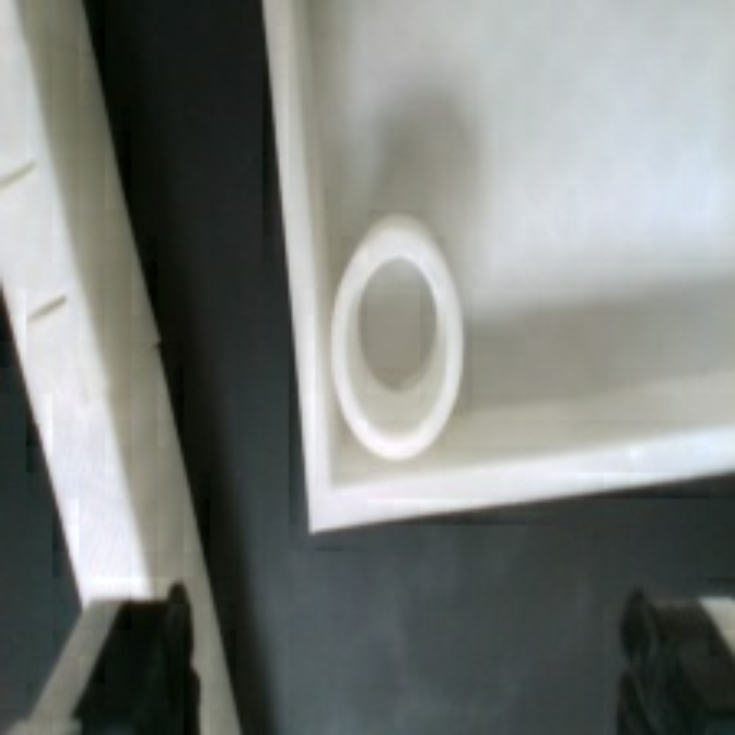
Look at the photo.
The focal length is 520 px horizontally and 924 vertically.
Would you say the spot at (159, 47) lies more than 23 cm from where the camera is?
Answer: no
Would you say the spot at (605, 543) lies more than 10 cm from where the camera is?
Answer: yes
Would you say the spot at (372, 165) lies more than 6.3 cm from where the camera is?
Answer: yes
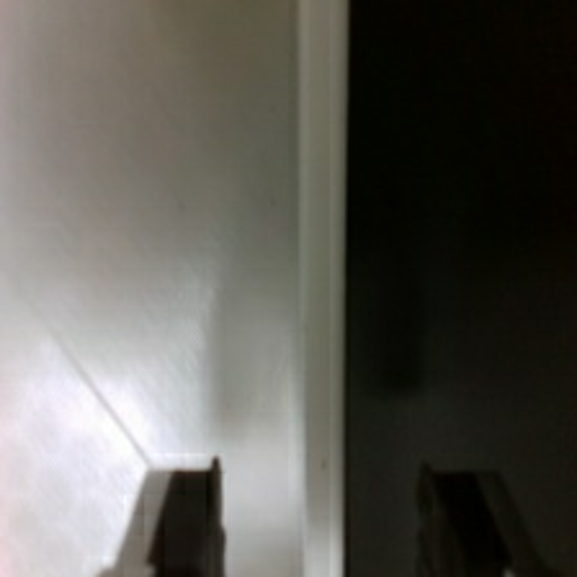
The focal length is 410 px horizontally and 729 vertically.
Would you say the spot at (238, 315) lies more than 20 cm from where the camera is?
Answer: no
Would you say the spot at (266, 171) lies more than 20 cm from where the camera is?
Answer: no
Would you say the spot at (369, 369) lies more than 4 cm from where the camera is?
Answer: yes
